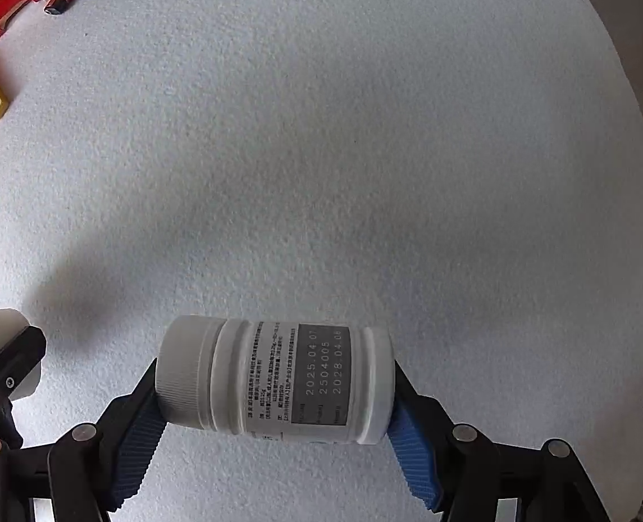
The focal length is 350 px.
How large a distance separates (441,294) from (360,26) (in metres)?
0.14

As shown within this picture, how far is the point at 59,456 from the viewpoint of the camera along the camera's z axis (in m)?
0.05

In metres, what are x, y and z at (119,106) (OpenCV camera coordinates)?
(-0.103, -0.083, 0.146)

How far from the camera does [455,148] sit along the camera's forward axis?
0.15m

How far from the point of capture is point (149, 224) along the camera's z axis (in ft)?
0.49

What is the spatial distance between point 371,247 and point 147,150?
116 mm

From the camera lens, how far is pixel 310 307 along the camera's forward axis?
0.498 ft

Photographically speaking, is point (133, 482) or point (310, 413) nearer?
point (133, 482)

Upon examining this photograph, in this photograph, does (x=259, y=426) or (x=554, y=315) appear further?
(x=554, y=315)

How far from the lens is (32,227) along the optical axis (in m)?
0.15

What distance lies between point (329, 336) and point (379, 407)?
27mm

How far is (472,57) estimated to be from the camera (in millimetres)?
146

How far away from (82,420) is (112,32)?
23.6 cm

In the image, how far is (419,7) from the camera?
0.473 ft

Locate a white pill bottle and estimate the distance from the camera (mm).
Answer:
[274,381], 93 mm

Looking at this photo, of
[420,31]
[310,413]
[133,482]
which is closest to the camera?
[133,482]

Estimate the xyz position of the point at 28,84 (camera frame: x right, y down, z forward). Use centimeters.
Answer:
(-18.7, -12.2, 14.4)

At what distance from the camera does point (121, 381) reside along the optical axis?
154 millimetres
